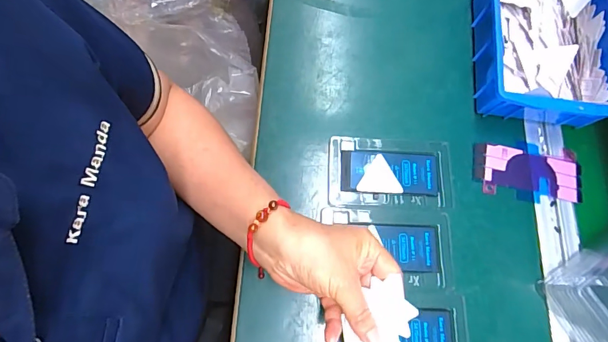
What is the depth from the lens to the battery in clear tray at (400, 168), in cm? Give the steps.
Edge pixels: (328, 171), (449, 171)
True span across the line of sight: about 12.8 cm
Span in the image = 449 - 328 = 121 px
Focal length: about 390 px
Distance = focal length * true span / span in the image = 390 * 12.8 / 121 = 41.3 cm
